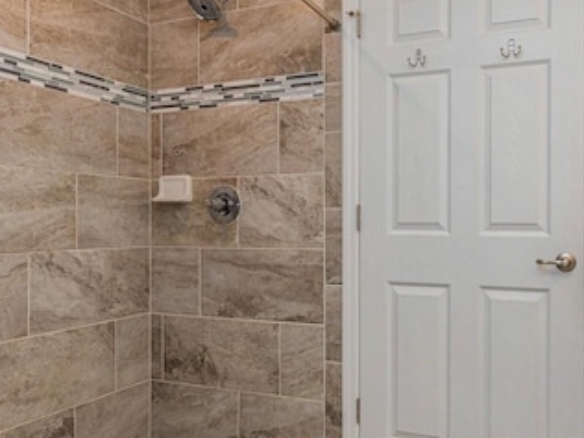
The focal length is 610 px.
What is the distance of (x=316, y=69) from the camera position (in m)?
2.49

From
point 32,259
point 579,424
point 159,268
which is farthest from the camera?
point 159,268

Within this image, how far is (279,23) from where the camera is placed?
2.58 m

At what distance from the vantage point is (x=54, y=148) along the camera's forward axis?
2.44 meters

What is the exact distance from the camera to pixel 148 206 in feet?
9.39

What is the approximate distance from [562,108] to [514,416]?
110 cm

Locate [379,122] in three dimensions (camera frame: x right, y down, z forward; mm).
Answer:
(347, -371, 2364)

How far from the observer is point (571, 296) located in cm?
201

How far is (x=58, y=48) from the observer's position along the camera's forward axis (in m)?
2.47

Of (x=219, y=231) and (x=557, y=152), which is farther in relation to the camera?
(x=219, y=231)

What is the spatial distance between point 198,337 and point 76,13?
140 centimetres

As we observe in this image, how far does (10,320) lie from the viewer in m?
2.27

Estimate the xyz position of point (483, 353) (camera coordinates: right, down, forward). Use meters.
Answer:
(0.70, 0.49, 2.16)

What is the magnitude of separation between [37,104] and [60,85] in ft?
0.43

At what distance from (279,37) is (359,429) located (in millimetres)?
1623

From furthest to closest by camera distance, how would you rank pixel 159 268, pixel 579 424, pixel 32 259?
pixel 159 268 > pixel 32 259 > pixel 579 424

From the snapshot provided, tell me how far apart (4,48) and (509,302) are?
78.0 inches

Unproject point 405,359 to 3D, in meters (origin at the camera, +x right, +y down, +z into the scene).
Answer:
(0.44, 0.54, 2.31)

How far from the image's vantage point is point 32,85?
2.37 meters

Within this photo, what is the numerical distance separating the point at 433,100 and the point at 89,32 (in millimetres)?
1403

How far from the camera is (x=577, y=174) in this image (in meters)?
2.01

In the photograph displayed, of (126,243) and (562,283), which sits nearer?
(562,283)
